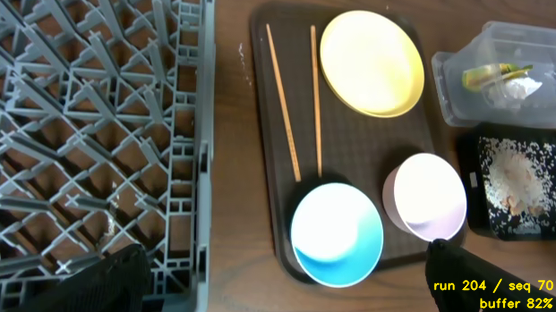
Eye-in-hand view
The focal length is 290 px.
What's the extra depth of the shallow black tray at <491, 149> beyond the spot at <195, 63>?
About 4.4 inches
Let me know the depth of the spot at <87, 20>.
About 14.0 inches
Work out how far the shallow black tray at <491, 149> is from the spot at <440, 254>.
About 20.7 inches
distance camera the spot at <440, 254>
About 3.4 inches
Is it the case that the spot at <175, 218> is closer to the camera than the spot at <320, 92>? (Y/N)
Y
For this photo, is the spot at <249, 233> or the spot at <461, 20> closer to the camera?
The spot at <249, 233>
